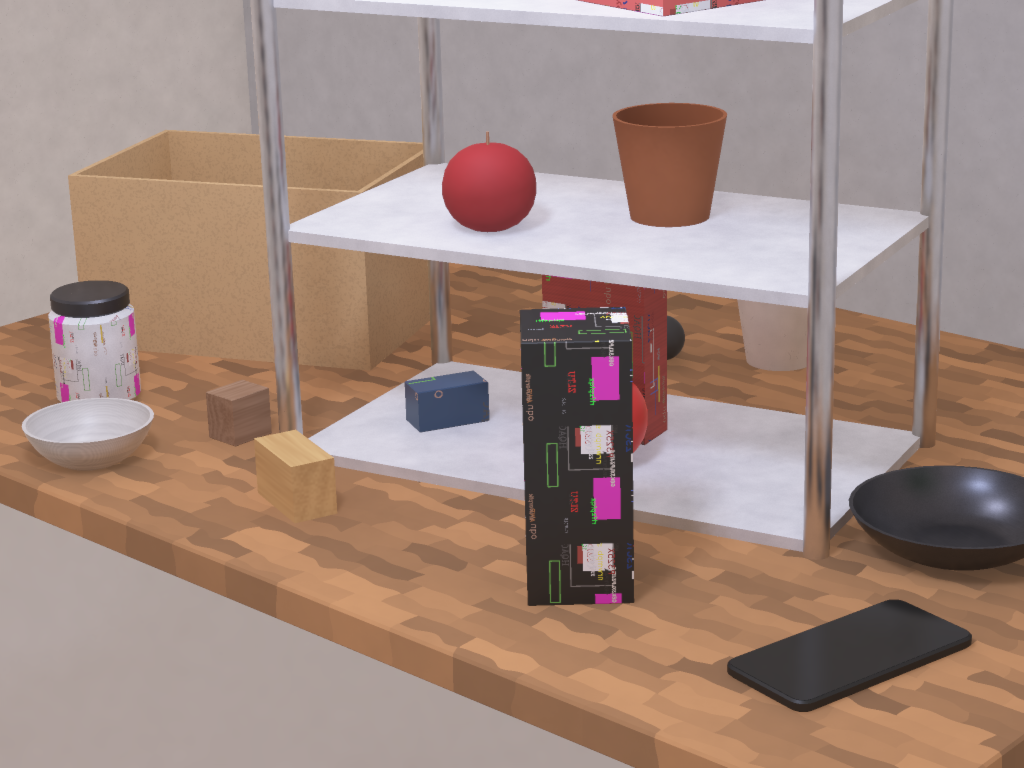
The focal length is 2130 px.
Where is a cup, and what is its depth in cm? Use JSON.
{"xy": [669, 161], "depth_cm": 165.9}
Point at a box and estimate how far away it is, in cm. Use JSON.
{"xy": [447, 401], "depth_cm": 180.0}
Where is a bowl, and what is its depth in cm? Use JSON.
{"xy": [945, 515], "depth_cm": 161.0}
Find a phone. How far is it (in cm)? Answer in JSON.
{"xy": [848, 654], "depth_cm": 139.5}
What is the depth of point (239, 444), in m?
1.809
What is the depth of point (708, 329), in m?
2.073
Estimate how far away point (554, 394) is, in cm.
144.3
